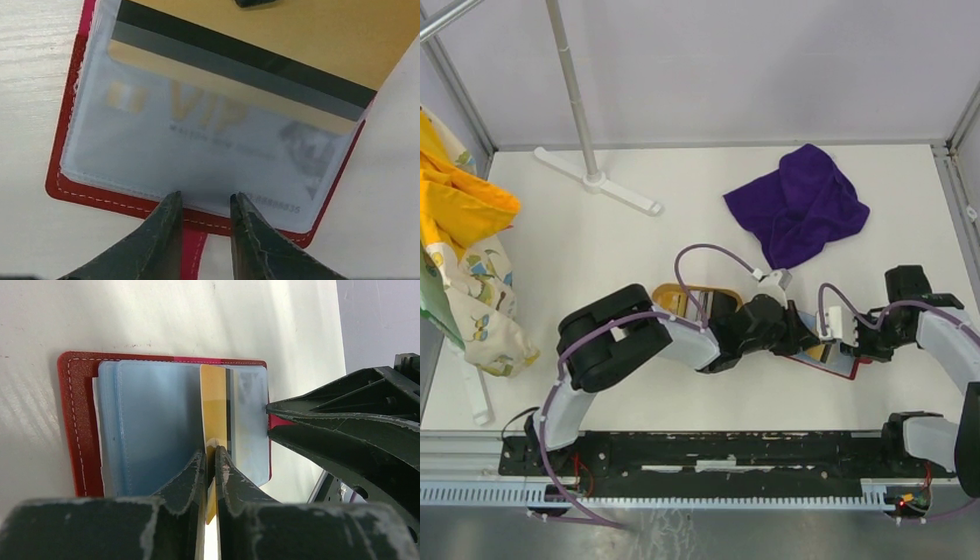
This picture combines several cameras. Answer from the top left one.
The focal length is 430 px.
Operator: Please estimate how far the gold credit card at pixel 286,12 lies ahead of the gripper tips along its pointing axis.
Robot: The gold credit card at pixel 286,12 is 2.6 cm ahead.
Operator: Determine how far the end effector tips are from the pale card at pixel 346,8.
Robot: approx 7.6 cm
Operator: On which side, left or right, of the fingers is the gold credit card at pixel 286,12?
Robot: That's right.
